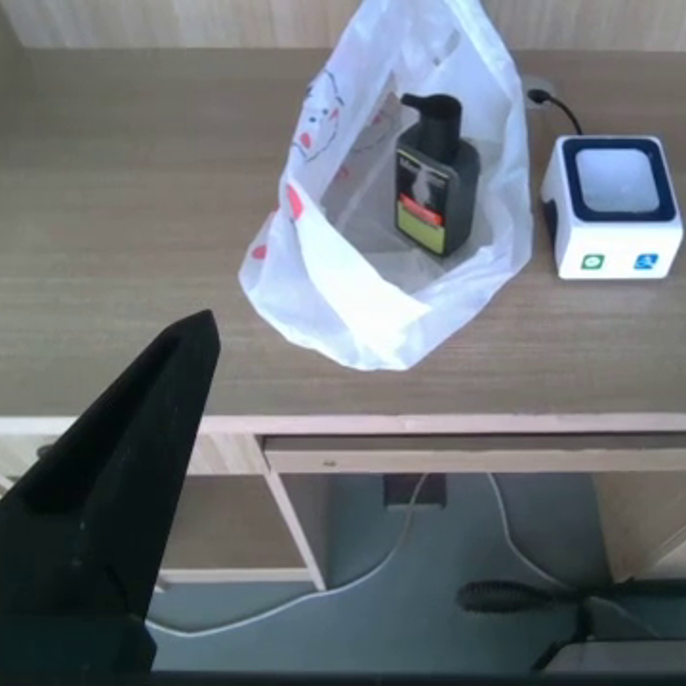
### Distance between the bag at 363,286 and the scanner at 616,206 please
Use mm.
218 mm

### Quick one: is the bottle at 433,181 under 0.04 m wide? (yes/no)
No

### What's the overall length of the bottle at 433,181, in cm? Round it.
13 cm

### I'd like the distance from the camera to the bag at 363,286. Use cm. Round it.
40 cm

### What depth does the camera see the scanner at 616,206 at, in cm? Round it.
48 cm

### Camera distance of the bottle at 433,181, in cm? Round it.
46 cm

